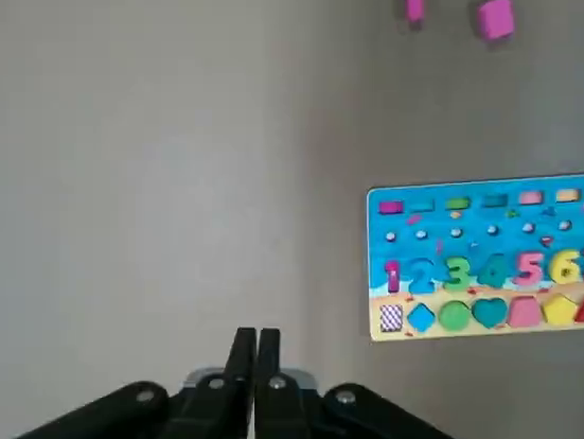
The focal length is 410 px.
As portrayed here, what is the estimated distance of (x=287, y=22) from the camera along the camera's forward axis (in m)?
0.396

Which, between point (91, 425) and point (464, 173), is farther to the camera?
point (464, 173)

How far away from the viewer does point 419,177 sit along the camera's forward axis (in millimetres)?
435

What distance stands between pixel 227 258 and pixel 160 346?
140 millimetres

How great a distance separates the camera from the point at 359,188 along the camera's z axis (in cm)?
43.8

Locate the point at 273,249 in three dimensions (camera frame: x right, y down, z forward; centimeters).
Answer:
(-2.0, 3.3, 45.5)

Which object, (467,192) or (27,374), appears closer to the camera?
(467,192)

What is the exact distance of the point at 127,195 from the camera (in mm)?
438

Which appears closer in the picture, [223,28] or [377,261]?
[223,28]

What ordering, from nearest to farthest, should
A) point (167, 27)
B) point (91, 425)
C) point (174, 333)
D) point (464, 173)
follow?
point (91, 425) → point (167, 27) → point (464, 173) → point (174, 333)

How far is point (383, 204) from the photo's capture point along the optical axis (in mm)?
439

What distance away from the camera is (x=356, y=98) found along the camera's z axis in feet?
1.359

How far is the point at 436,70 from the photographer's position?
1.339 feet

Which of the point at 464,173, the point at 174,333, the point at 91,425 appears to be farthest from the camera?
the point at 174,333

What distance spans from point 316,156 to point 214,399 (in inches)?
13.70

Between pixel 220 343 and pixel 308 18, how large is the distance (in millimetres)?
366

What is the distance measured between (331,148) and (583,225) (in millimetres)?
286

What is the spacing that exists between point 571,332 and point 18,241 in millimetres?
641

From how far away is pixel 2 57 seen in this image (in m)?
0.401

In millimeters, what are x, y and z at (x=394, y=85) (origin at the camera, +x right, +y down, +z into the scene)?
(102, -134, 411)

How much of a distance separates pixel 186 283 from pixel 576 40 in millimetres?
471

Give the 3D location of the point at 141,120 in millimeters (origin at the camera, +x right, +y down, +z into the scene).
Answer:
(-155, -102, 418)

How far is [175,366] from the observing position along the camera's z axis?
1.615 feet
